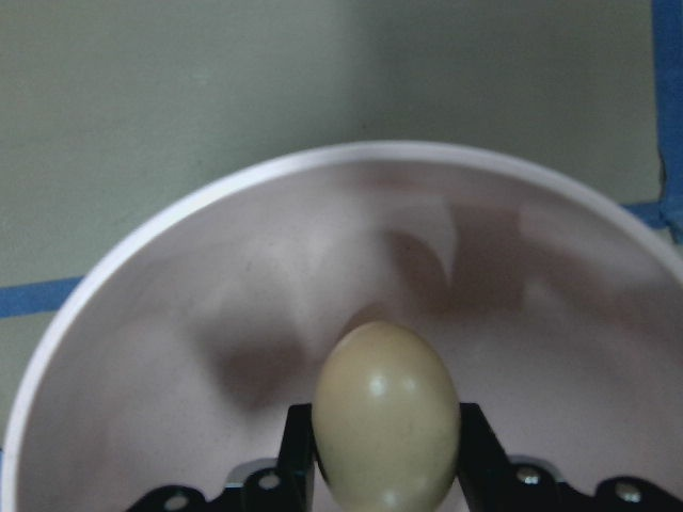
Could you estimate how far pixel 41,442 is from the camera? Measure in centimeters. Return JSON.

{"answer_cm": 9.7}

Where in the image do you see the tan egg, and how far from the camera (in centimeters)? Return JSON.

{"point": [386, 414], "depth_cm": 12.7}

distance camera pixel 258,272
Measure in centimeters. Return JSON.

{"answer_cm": 14.1}

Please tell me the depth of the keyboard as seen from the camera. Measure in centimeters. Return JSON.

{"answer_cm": null}

